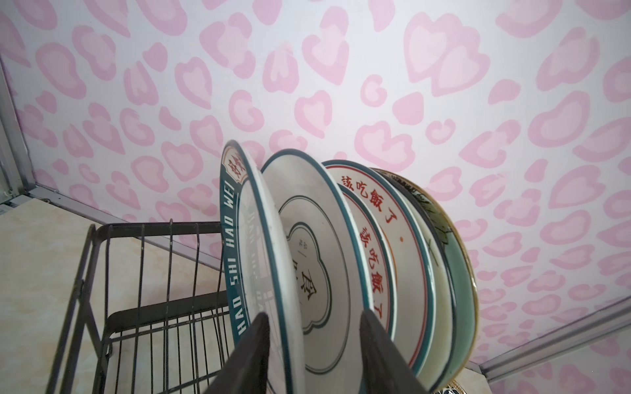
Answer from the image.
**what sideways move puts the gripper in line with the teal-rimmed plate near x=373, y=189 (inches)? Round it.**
right: 2

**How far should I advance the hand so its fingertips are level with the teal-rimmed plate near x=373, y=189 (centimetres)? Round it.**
10

